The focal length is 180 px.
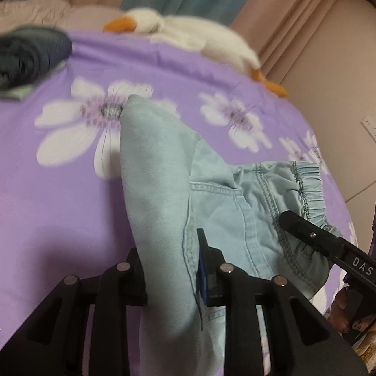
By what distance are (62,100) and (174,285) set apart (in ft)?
0.976

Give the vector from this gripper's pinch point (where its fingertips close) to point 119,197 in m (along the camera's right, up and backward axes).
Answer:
(-0.061, 0.026, -0.039)

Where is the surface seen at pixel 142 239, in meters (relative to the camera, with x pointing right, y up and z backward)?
(-0.023, -0.026, -0.083)

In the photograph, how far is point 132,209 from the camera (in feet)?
0.301

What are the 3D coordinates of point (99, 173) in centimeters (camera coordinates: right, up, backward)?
(-9.4, 1.5, -17.2)

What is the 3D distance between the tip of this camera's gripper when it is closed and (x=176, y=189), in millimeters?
50

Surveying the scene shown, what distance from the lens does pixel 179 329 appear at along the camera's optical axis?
0.060 meters

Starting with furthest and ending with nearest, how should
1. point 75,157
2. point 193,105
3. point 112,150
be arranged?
point 193,105 > point 112,150 > point 75,157

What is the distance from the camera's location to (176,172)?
100 mm

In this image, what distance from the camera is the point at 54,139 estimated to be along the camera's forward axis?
16.4 cm

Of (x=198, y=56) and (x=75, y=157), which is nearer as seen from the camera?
(x=75, y=157)

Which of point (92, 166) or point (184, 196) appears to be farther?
point (92, 166)

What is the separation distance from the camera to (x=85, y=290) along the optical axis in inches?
2.37

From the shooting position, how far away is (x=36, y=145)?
14.8 centimetres

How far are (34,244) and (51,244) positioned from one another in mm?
17

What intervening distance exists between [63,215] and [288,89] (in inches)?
70.86

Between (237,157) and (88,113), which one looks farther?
(237,157)

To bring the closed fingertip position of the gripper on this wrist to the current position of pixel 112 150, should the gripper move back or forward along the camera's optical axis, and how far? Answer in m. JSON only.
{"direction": "forward", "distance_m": 0.067}

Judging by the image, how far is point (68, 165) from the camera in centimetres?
15.9

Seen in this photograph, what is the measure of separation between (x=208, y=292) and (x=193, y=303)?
1.0 centimetres

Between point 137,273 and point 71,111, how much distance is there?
0.244 meters

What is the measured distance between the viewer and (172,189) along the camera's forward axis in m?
0.093

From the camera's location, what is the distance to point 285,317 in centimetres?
4.3

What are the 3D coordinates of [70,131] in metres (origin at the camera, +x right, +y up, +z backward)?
(-0.148, 0.072, -0.182)

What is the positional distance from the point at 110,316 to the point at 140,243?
0.042m

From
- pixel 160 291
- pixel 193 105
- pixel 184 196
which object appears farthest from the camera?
pixel 193 105

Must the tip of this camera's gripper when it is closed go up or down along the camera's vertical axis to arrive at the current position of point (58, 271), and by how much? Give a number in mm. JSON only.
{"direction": "down", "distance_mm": 32}
